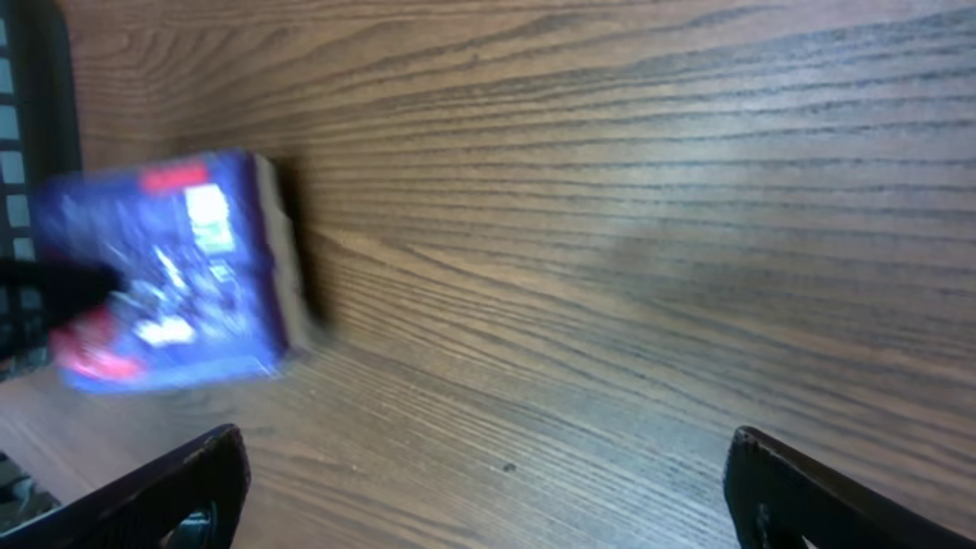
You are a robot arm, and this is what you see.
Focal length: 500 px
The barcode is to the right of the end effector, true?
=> No.
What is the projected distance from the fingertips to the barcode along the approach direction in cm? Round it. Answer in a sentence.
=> The gripper's remaining advance to be level with the barcode is 19 cm.
